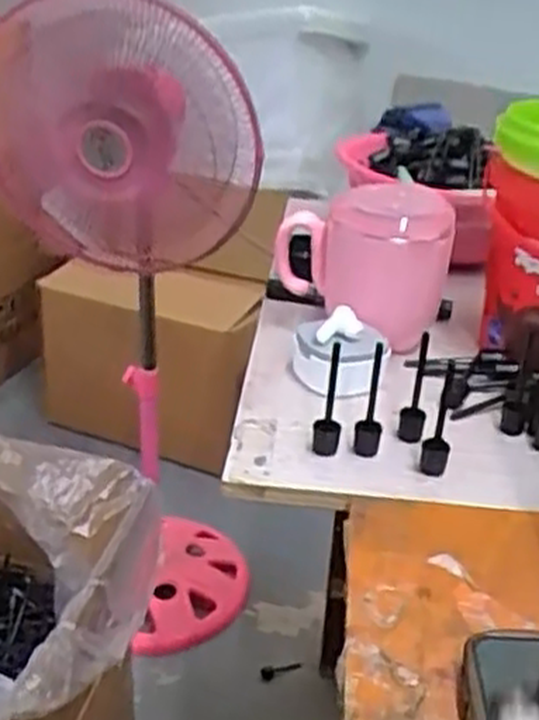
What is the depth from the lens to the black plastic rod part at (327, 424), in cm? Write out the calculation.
Opposite edges: (334, 342), (326, 457)
Physical span parallel to the image plane ≈ 6.0 cm
Apparent span = √((334 − 326)² + (457 − 342)²) = 115 px
Focal length ≈ 890 px
Distance from the camera = focal length × physical span / apparent span = 890 × 6.0 / 115 = 46.4 cm
